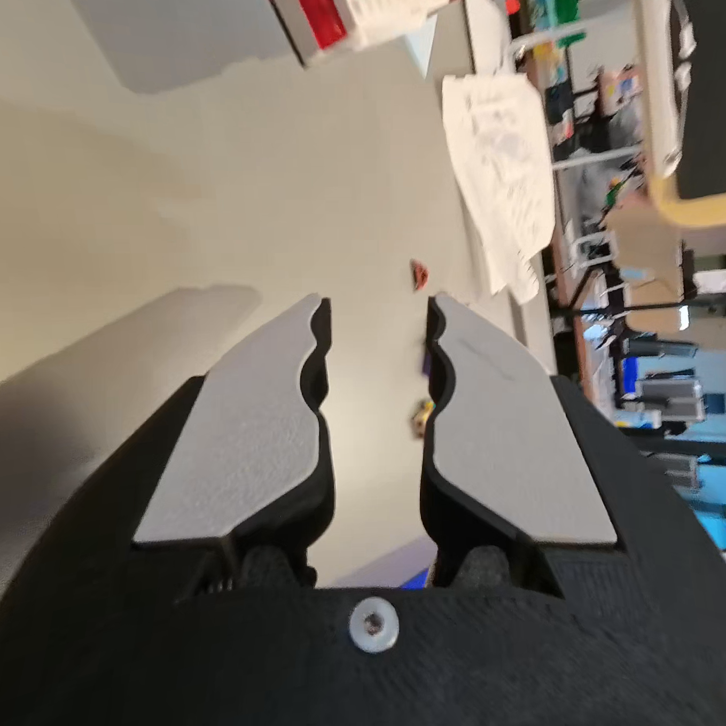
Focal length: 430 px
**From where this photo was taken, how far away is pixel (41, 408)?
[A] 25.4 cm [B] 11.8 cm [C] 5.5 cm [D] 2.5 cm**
B

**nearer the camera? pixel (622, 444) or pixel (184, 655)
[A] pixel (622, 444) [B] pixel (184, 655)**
B

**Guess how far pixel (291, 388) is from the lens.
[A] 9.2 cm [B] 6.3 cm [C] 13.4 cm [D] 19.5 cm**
A

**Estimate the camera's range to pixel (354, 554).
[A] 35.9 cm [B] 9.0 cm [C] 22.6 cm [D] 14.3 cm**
C

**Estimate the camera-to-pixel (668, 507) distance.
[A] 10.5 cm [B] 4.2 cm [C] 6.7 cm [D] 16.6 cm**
C

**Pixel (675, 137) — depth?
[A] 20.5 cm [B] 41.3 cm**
B

